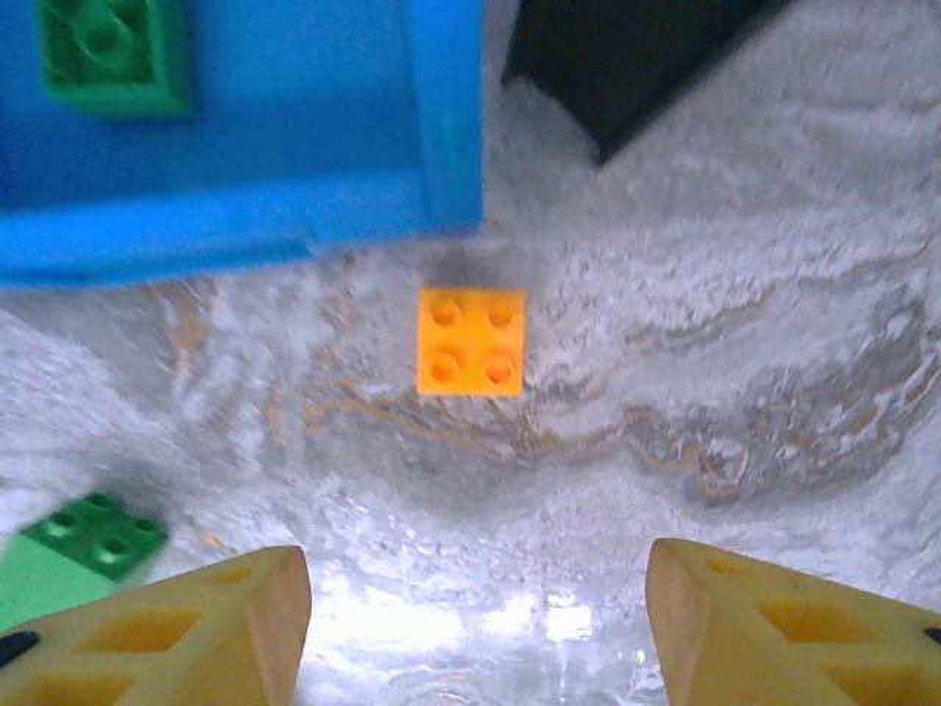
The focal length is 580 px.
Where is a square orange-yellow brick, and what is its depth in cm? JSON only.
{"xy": [472, 330], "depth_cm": 17.1}
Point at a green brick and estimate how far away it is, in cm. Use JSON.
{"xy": [115, 55], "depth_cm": 15.8}
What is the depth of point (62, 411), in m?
0.185
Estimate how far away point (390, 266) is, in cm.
18.6
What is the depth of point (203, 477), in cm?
18.9
